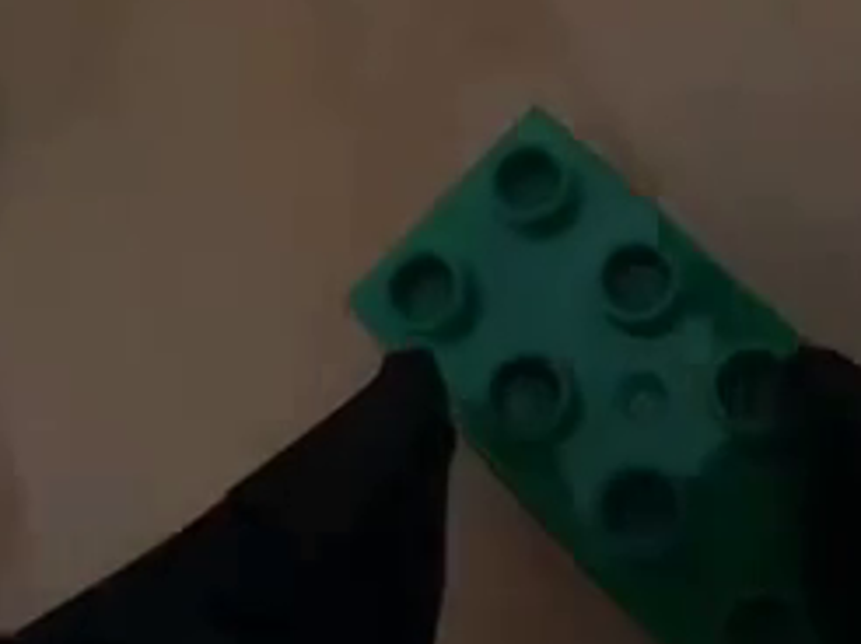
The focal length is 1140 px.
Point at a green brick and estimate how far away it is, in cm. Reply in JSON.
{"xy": [607, 404], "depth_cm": 11.5}
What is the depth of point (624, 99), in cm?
13.8
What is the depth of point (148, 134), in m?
0.15
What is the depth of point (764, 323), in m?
0.12
